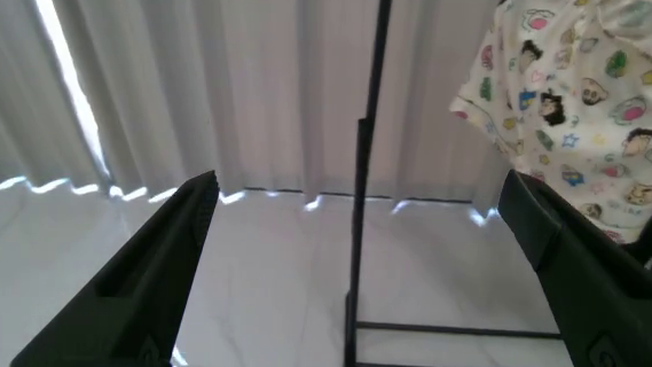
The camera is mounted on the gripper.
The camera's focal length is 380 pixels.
Of the two, the surface at column 487, row 228 and the surface at column 329, row 272, the one nearest the camera is the surface at column 329, row 272.
The camera depth at the surface at column 342, row 182 is 1.76 m.
The nearer to the camera, of the surface at column 401, row 87 and the surface at column 631, row 64, is the surface at column 631, row 64.
The estimated depth of the surface at column 95, row 234 from the camera is 1.54 m.
Going straight from the surface at column 342, row 182 to the surface at column 329, row 272 covers 0.49 m.
The camera depth at the surface at column 433, row 275 is 1.42 m.
distance from the surface at column 401, row 87 to the surface at column 95, row 234 is roughly 1.38 m
